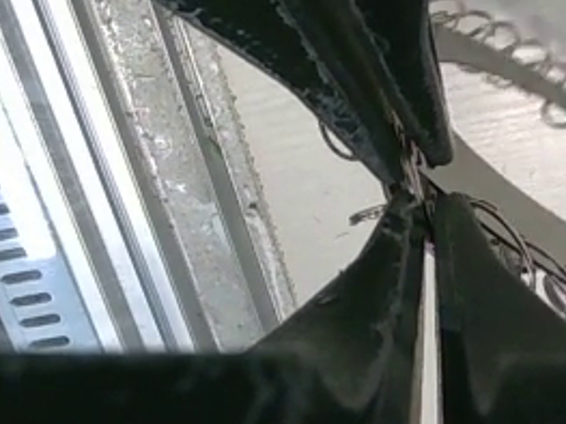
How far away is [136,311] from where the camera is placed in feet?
1.236

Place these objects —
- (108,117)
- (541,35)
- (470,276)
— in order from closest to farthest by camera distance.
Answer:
(470,276)
(541,35)
(108,117)

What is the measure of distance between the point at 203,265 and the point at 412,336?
282 mm

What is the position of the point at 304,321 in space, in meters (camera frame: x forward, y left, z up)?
(0.089, -0.002, -0.011)

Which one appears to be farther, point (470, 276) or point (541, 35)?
point (541, 35)

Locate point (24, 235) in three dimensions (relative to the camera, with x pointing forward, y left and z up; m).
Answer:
(0.372, 0.104, -0.008)

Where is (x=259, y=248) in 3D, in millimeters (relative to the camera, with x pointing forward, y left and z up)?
(353, 9, -14)

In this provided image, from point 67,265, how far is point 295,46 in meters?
0.283

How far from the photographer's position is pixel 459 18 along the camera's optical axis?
29.3 centimetres

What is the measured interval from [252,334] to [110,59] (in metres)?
0.129

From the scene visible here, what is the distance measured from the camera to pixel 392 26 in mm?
108

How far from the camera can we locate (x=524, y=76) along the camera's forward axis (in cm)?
29.7

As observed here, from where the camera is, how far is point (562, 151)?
12.03 inches

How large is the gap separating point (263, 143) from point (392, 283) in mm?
237

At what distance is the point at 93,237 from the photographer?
1.200 ft

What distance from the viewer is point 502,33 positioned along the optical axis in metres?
0.292

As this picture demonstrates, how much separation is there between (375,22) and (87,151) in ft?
0.849

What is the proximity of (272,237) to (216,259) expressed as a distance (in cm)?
2.6

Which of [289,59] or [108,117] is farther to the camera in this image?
[108,117]

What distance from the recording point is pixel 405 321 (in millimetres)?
87

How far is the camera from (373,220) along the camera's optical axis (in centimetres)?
33.6

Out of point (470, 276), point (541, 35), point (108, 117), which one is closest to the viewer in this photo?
point (470, 276)
